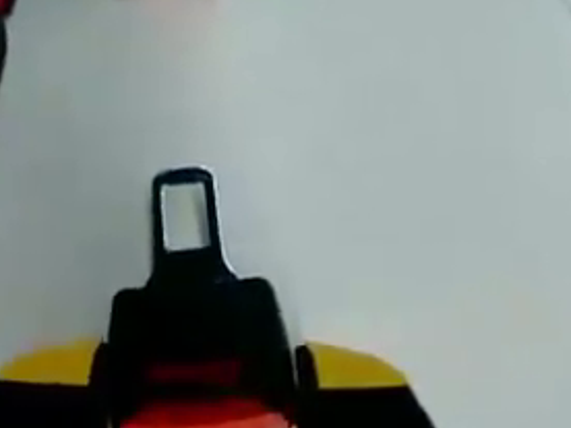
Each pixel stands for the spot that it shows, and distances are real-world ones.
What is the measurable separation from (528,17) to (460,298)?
0.20 m

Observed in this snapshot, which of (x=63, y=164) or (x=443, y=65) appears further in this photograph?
(x=443, y=65)

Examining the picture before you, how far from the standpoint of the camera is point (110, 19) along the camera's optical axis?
0.626ft

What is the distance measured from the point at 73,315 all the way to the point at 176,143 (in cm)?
7.7

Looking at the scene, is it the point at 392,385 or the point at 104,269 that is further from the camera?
the point at 104,269

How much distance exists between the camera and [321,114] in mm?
179

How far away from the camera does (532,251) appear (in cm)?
16.6

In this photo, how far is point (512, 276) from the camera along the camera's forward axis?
16.0cm

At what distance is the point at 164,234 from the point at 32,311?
0.06 m

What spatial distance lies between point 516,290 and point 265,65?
5.72 inches

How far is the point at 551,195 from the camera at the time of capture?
0.586 ft

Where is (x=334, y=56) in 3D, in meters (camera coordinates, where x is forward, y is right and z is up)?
(0.195, 0.025, 0.072)

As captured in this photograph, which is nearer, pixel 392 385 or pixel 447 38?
pixel 392 385

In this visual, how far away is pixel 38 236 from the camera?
0.14 meters

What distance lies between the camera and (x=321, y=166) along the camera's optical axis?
16.9cm

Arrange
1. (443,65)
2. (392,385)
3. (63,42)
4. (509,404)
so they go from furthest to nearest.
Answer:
(443,65) → (63,42) → (509,404) → (392,385)

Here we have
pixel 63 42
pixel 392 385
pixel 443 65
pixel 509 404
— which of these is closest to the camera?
pixel 392 385

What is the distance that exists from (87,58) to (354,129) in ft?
0.41

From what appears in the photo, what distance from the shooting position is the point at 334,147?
0.569 feet

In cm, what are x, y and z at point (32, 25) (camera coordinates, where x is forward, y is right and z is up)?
(18.4, -13.0, 9.8)

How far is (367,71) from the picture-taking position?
194mm

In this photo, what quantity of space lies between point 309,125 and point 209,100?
0.140 feet

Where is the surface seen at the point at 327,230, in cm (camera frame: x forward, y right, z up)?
(15.8, 1.5, -0.6)
